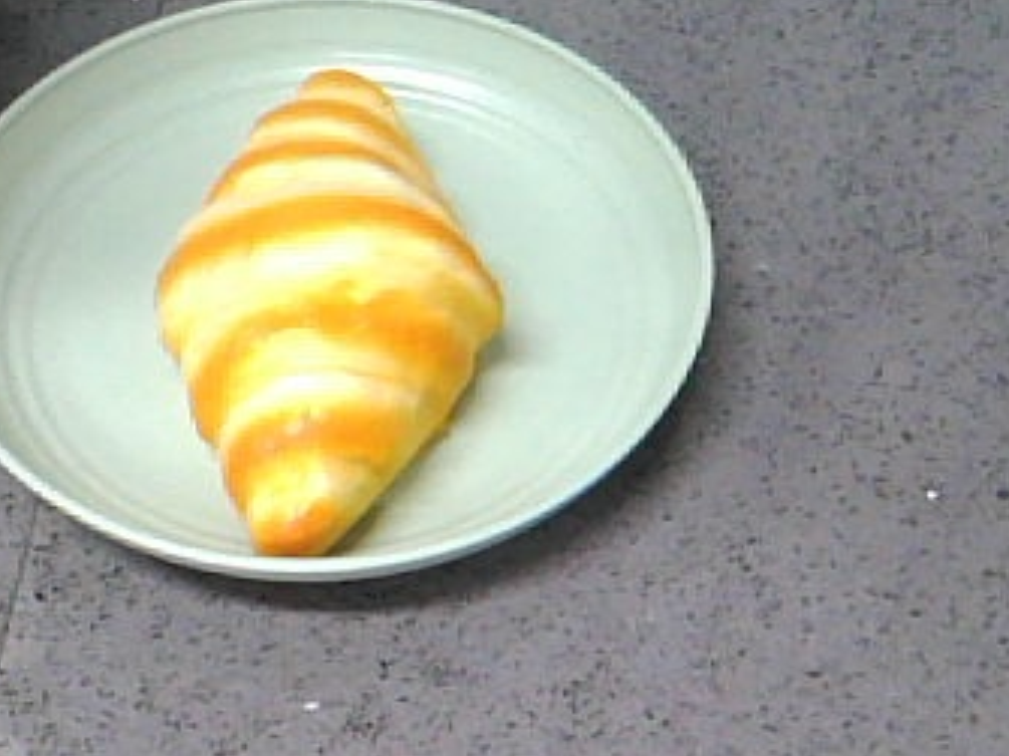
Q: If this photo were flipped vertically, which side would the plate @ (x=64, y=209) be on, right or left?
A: Left
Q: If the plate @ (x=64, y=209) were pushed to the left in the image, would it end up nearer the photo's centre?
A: No
